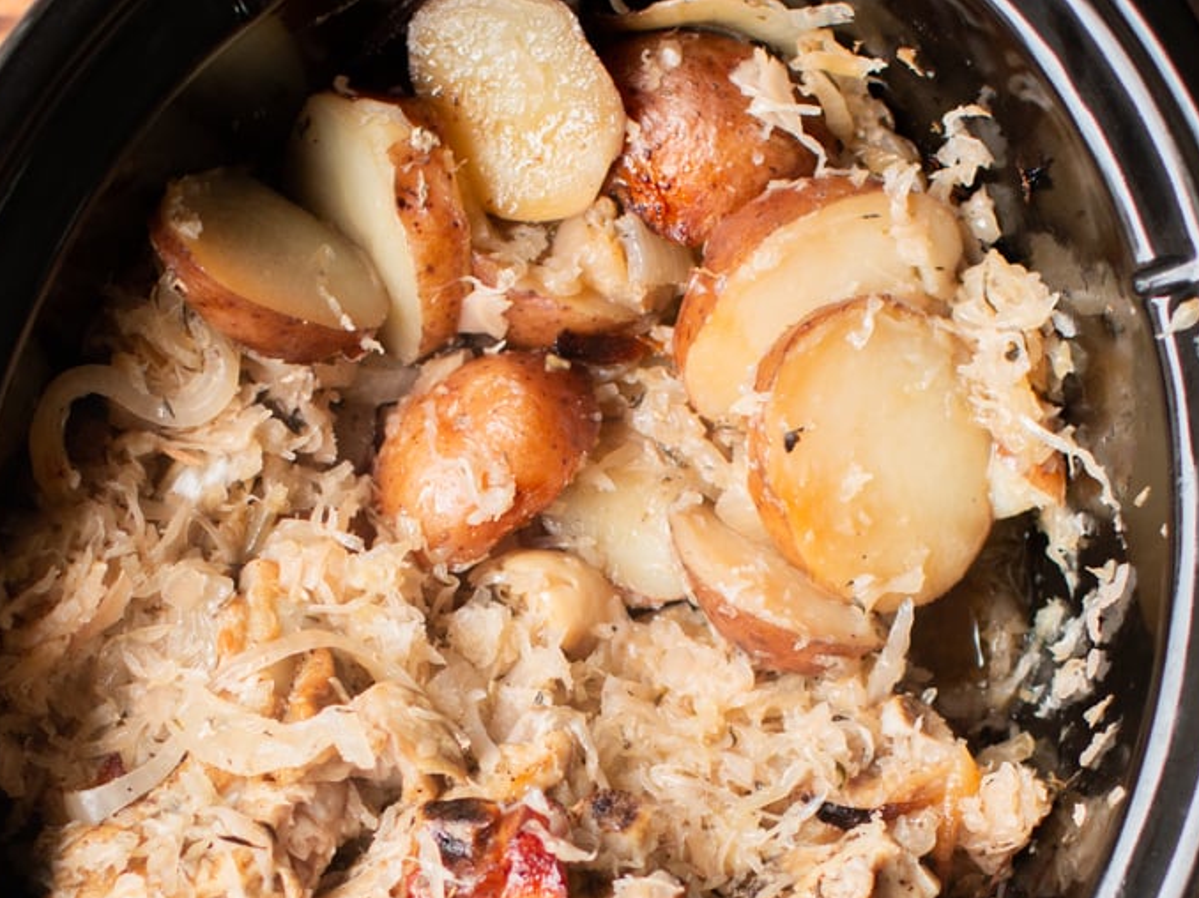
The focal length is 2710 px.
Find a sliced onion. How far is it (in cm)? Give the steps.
Position in the image: (128, 403)
Edge pixels: (30, 441), (239, 366)
Size in the image = √((239 − 30)² + (441 − 366)²) = 222 px
True size ≈ 4.4 cm
Depth = focal length × true size / size in the image = 2710 × 4.4 / 222 = 53.7 cm
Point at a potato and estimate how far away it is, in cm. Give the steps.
Position in the image: (872, 453)
Edge pixels: (842, 304), (897, 601)
Size in the image = √((897 − 842)² + (601 − 304)²) = 302 px
True size ≈ 6.0 cm
Depth = focal length × true size / size in the image = 2710 × 6.0 / 302 = 53.8 cm
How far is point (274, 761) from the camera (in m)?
0.52
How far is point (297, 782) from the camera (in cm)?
52.0
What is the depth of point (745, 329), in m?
0.54
